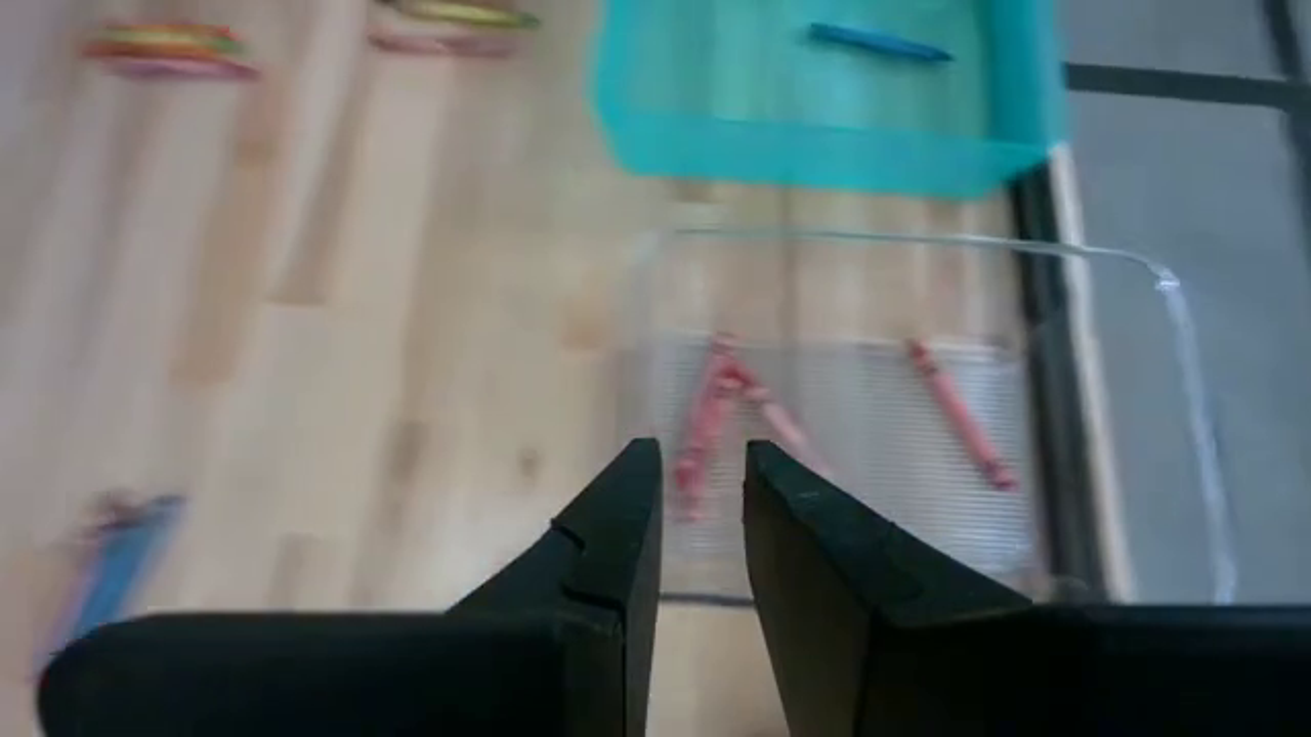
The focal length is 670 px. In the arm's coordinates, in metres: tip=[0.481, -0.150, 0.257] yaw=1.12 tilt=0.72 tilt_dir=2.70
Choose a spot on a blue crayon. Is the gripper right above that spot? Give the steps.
Blue crayon: at (840, 33)
Where the gripper would land: (670, 573)
Offset right in the picture ≈ 0.113 m
Offset up in the picture ≈ 0.337 m
Picture right, in the arm's axes = (cos(yaw), sin(yaw)) = (cos(1.12), sin(1.12)) = (0.436, 0.900)
Picture up, in the arm's axes = (-sin(yaw), cos(yaw)) = (-0.900, 0.436)
Move = offset right × picture right + offset up × picture up = 0.113 × (0.436, 0.900) + 0.337 × (-0.900, 0.436) = (-0.254, 0.249) m
Target = tip + move = (0.481, -0.150) + (-0.254, 0.249) = (0.227, 0.099) m
Distance to move = √((-0.254)² + 0.249²) = 0.356 m
Lined up (within 0.02 m)? 0.356 ≥ 0.02, so no
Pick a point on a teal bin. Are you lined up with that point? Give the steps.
Teal bin: at (740, 101)
Where the gripper would land: (670, 573)
Offset right in the picture ≈ 0.046 m
Offset up in the picture ≈ 0.289 m
Picture right, in the arm's axes = (cos(yaw), sin(yaw)) = (cos(1.12), sin(1.12)) = (0.436, 0.900)
Picture up, in the arm's axes = (-sin(yaw), cos(yaw)) = (-0.900, 0.436)
Move = offset right × picture right + offset up × picture up = 0.046 × (0.436, 0.900) + 0.289 × (-0.900, 0.436) = (-0.240, 0.167) m
Target = tip + move = (0.481, -0.150) + (-0.240, 0.167) = (0.241, 0.017) m
Distance to move = √((-0.240)² + 0.167²) = 0.292 m
Lined up (within 0.02 m)? 0.292 ≥ 0.02, so no
